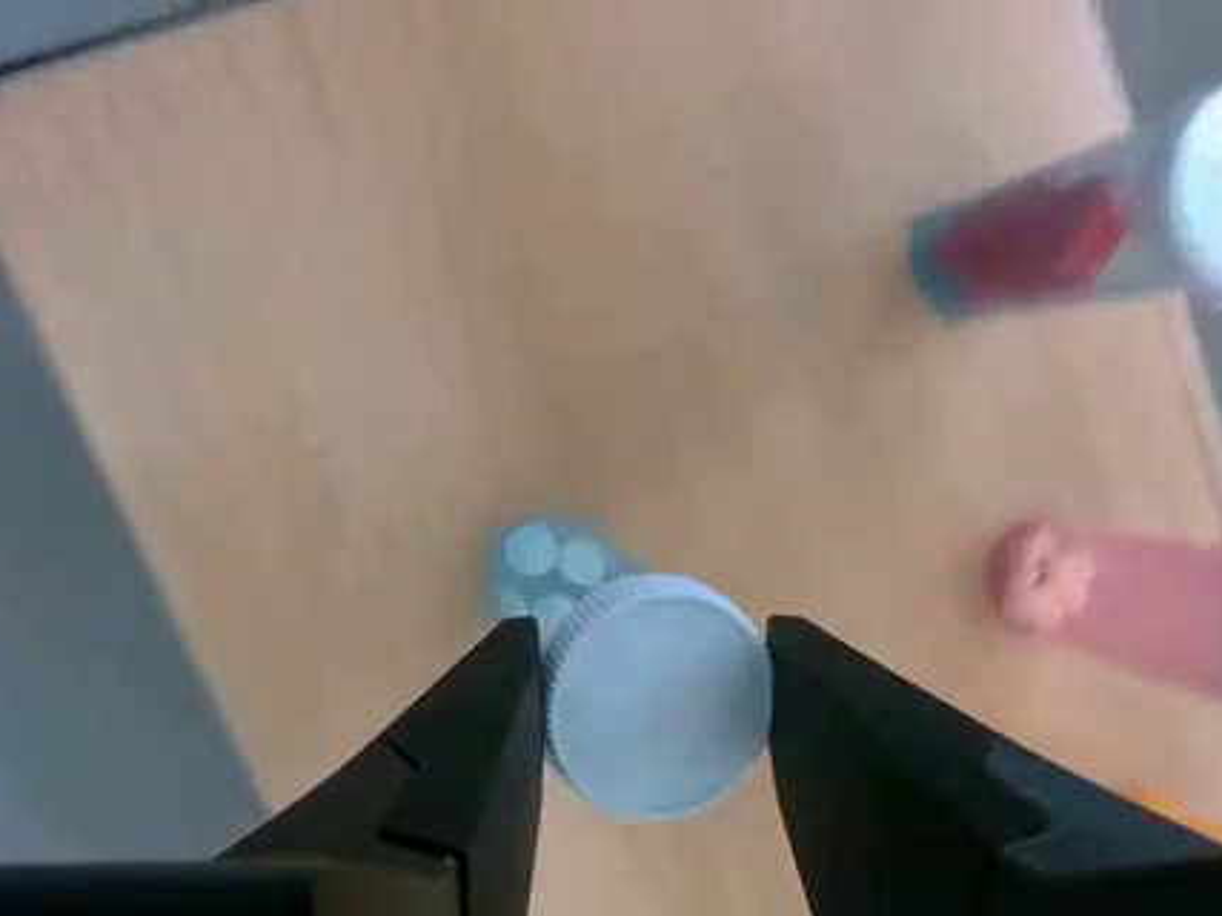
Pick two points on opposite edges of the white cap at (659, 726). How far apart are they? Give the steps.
Actual span ~ 2.7 cm
Edges: (654, 573), (663, 819)
Span in the image = sqrt((663 - 654)**2 + (819 - 573)**2) = 246 px
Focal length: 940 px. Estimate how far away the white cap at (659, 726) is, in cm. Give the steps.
Distance = focal length * actual span / span in the image = 940 * 2.7 / 246 = 10.3 cm
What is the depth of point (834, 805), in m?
0.088
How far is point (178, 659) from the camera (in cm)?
19.1
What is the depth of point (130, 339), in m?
0.144
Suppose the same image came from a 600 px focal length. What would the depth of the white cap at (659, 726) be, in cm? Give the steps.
Distance = focal length * actual span / span in the image = 600 * 2.7 / 246 = 6.6 cm
